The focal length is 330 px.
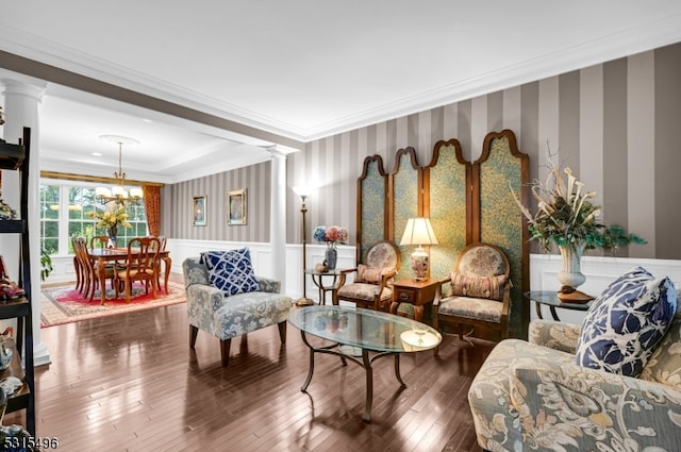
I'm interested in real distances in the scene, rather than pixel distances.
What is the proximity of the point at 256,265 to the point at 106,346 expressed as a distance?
3.05 metres

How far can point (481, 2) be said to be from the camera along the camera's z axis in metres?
2.27

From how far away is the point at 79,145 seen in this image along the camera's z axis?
5.84 m

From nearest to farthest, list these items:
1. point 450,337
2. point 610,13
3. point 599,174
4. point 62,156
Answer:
point 610,13
point 599,174
point 450,337
point 62,156

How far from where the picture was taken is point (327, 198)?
15.9ft

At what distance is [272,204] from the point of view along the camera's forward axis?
5.10 meters

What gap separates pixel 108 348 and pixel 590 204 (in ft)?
14.6

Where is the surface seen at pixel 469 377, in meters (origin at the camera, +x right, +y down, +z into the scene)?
(1.01, 1.18, 2.59)

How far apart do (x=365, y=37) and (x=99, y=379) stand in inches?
134

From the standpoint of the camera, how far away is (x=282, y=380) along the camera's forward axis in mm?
2541

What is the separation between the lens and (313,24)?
98.7 inches

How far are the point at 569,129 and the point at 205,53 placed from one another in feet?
10.8

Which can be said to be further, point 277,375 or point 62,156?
point 62,156

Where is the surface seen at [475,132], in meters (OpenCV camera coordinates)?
(1.44, -1.00, 3.54)

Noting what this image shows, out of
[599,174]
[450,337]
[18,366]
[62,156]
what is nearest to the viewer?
[18,366]

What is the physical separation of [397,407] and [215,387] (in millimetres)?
1314

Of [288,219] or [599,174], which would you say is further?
[288,219]

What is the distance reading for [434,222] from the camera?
3.75 m

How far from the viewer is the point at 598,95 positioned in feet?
9.36

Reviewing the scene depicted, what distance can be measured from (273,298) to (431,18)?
2685 millimetres

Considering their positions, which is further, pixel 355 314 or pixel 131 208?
pixel 131 208

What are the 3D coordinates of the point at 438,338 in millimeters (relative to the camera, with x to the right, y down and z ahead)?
(623, 714, 2096)

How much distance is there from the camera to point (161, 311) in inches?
183
